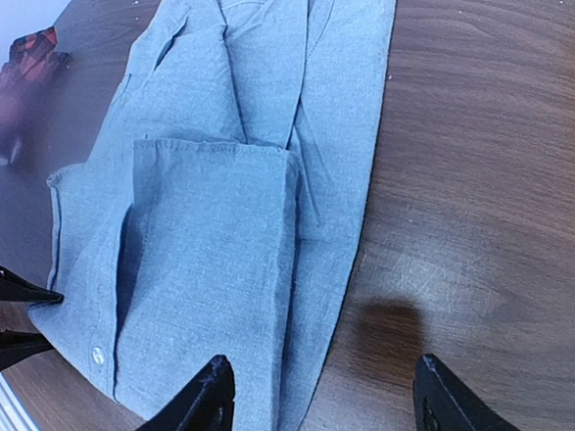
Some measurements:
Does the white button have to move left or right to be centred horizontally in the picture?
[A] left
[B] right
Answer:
B
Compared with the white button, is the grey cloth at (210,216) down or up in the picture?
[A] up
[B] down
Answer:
A
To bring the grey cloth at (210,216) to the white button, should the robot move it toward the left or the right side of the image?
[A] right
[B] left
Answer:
B
